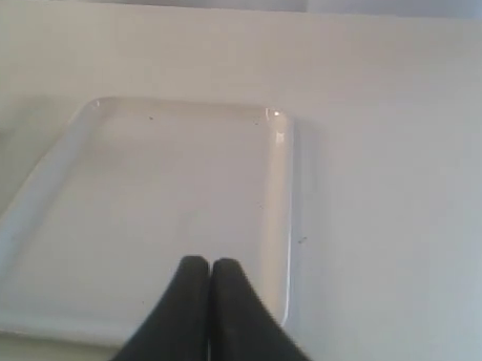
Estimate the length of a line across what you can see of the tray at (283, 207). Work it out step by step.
True size ≈ 20.6 cm
Edge pixels: (3, 214), (290, 233)
Size in pixels = sqrt((290 - 3)^2 + (233 - 214)^2) = 288 px
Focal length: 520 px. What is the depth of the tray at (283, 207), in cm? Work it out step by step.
Distance from the camera = focal length * true size / size in pixels = 520 * 20.6 / 288 = 37.2 cm
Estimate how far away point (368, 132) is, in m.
0.46
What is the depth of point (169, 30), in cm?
65.1
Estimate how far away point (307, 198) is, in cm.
39.1
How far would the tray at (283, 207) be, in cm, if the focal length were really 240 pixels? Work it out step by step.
Distance from the camera = focal length * true size / size in pixels = 240 * 20.6 / 288 = 17.2 cm
